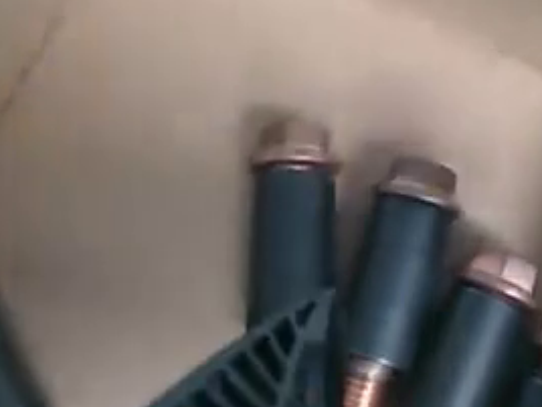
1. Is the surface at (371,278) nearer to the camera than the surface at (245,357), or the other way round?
the surface at (245,357)
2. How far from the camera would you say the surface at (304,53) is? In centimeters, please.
22.4 cm
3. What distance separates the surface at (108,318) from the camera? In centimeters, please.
21.2 cm
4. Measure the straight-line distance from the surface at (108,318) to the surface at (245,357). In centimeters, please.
10.7 cm
